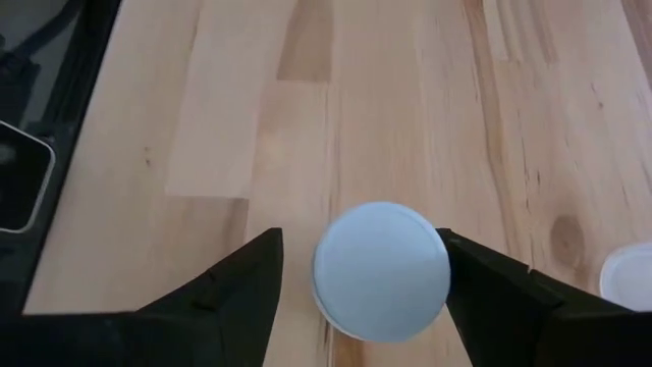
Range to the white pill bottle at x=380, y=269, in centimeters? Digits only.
8.8
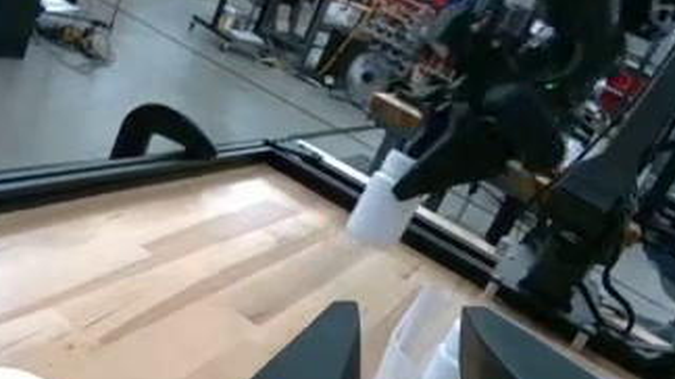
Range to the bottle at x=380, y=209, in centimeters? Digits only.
52.0
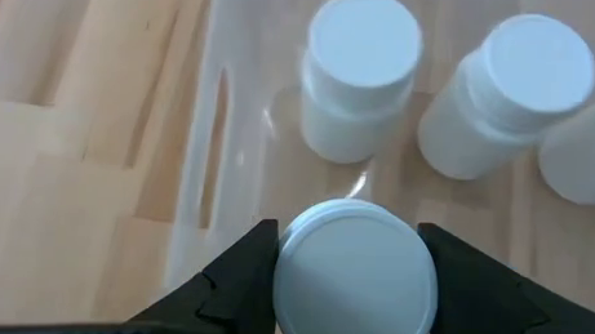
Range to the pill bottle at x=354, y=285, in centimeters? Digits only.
8.8
